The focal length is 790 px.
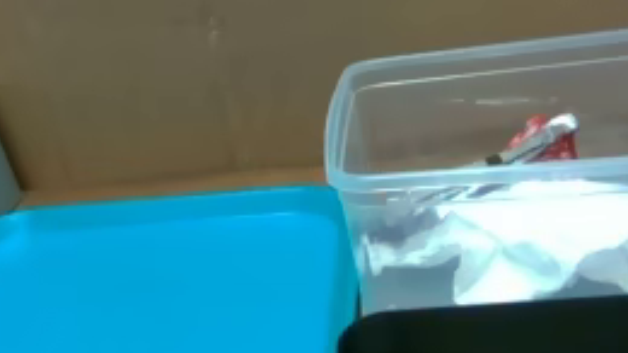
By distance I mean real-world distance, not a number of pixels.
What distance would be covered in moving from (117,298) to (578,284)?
0.888 ft

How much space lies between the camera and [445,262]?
37.4 centimetres

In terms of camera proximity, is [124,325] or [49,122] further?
[49,122]

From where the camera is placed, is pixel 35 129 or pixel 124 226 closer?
pixel 124 226

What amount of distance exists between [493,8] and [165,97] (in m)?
0.260

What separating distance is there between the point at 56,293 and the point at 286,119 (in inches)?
9.10

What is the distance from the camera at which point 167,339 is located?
0.438 metres

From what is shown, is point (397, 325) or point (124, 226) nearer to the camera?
point (397, 325)

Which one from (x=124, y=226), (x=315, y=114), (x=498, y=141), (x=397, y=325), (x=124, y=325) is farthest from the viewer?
(x=315, y=114)

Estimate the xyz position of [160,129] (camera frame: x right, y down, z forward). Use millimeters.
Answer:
(-129, -39, 647)

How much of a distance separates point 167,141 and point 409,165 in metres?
0.226

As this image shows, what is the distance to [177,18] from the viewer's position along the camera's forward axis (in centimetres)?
60.3

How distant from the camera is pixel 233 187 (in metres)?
0.632

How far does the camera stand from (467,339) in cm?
36.6

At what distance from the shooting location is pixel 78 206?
1.906ft

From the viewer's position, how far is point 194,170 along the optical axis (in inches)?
25.99

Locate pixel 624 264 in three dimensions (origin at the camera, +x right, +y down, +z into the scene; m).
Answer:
(0.140, 0.041, 0.374)

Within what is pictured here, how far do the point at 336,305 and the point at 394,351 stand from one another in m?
0.081

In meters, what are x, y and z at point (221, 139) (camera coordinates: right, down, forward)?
(-0.078, -0.031, 0.645)

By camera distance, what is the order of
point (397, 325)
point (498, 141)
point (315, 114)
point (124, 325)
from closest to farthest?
1. point (397, 325)
2. point (124, 325)
3. point (498, 141)
4. point (315, 114)

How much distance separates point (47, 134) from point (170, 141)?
0.368ft

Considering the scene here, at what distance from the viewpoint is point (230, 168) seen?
2.148 feet

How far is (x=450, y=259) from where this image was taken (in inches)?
14.69
